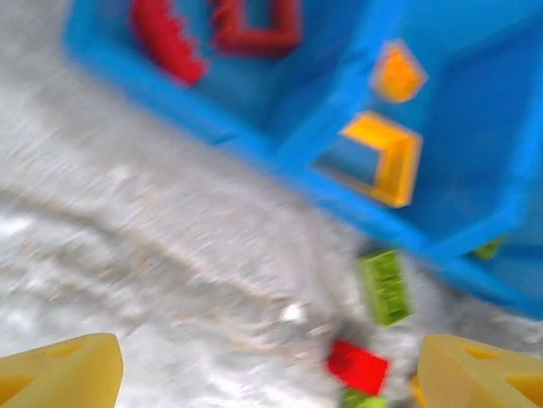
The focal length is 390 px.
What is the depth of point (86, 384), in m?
0.078
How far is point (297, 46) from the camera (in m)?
0.301
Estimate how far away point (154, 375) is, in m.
0.284
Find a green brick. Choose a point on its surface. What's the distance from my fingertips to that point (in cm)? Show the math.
Where the fingertips would meet: at (269, 356), depth ≈ 9.3 cm
Green brick: at (386, 286), depth ≈ 35.0 cm
Forward = object depth - fingertip depth = 35.0 - 9.3 = 25.7 cm
Right of the fingertips ≈ 10.9 cm
Down from the fingertips ≈ 3.4 cm
Distance = √(forward² + right² + down²) = √(25.7² + 10.9² + 3.4²) = 28.1 cm
